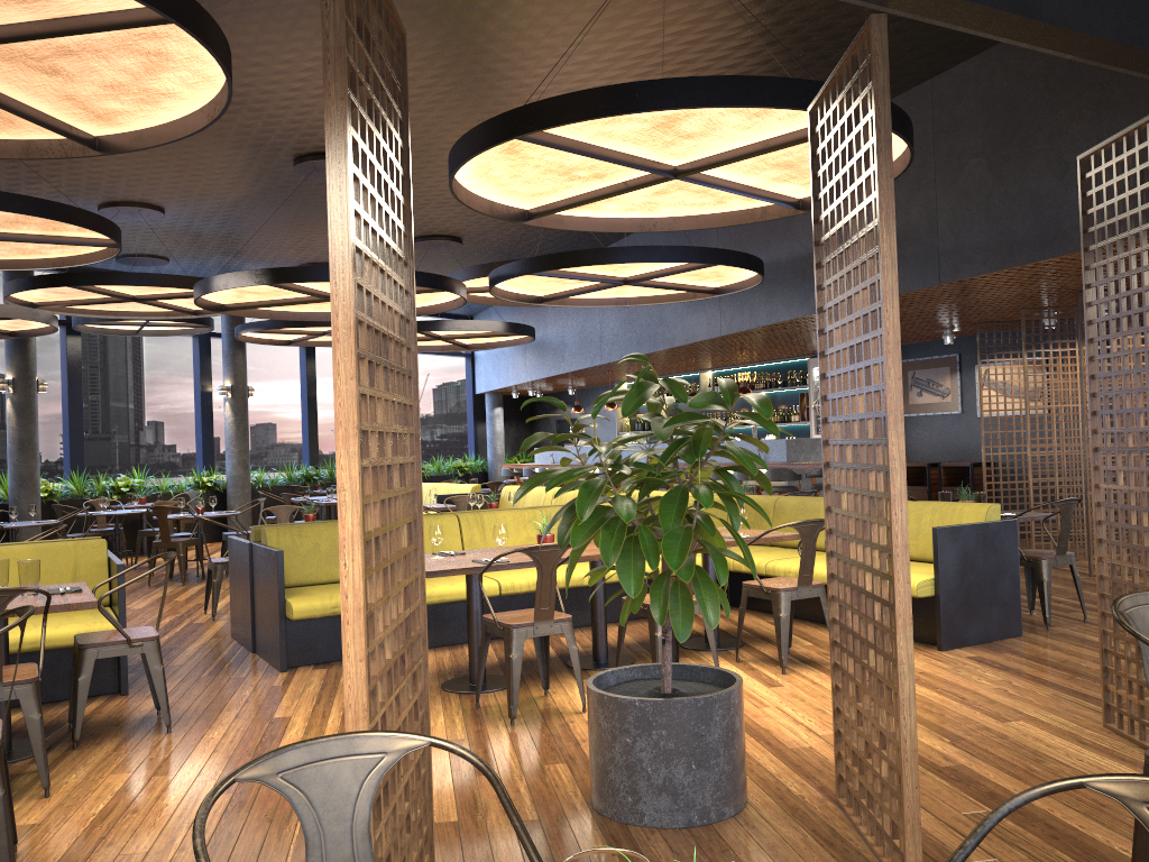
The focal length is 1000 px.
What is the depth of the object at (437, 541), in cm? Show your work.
Opposite edges: (438, 524), (437, 554)
Physical size ≈ 18.6 cm
Size in the image = √((438 − 437)² + (554 − 524)²) = 30 px
Distance = focal length × physical size ÷ size in the image = 1000 × 18.6 ÷ 30 = 620.0 cm
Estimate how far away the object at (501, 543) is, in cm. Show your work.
Opposite edges: (503, 524), (503, 558)
Physical size ≈ 20.2 cm
Size in the image = 558 − 524 = 34 px
Distance = focal length × physical size ÷ size in the image = 1000 × 20.2 ÷ 34 = 594.1 cm
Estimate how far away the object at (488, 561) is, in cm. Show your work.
Opposite edges: (473, 562), (508, 560)
Physical size ≈ 20.3 cm
Size in the image = √((508 − 473)² + (562 − 560)²) = 35 px
Distance = focal length × physical size ÷ size in the image = 1000 × 20.3 ÷ 35 = 580.0 cm
